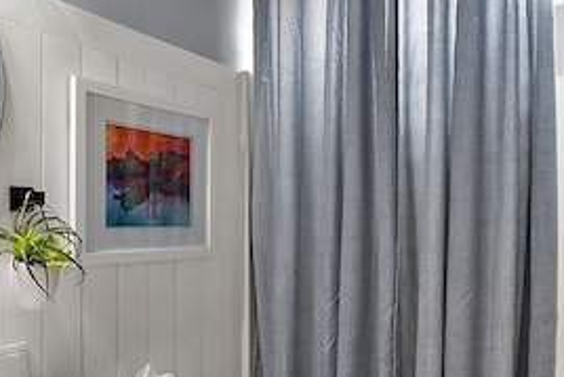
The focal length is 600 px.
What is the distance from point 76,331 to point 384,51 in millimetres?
1140

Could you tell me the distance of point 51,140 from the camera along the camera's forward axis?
137 centimetres

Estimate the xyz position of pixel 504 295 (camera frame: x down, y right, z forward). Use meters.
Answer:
(0.27, 0.54, 1.55)

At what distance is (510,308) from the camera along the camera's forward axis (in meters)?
1.54

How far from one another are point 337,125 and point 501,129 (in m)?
0.45

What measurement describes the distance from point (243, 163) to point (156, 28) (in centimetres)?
54

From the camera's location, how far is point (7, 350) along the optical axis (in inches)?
47.4

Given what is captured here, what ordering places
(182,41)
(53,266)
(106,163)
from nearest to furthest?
(53,266) < (106,163) < (182,41)

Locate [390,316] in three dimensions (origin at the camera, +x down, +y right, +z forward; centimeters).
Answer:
(36, 29, 168)

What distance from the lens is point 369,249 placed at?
177 cm

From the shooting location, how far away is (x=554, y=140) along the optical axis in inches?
63.0

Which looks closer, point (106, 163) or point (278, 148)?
point (106, 163)

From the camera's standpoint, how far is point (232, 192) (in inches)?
79.7

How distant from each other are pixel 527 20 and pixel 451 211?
20.0 inches

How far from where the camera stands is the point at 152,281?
1666mm

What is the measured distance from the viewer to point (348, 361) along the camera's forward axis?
171 centimetres

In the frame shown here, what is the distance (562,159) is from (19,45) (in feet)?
6.11

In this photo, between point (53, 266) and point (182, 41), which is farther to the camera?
point (182, 41)

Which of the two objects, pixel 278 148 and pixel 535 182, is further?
pixel 278 148

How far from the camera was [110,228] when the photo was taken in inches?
60.5

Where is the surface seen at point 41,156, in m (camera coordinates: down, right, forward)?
(-0.07, -0.55, 1.34)

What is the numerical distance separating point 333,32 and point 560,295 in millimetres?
1259

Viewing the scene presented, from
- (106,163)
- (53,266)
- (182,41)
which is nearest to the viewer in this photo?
(53,266)
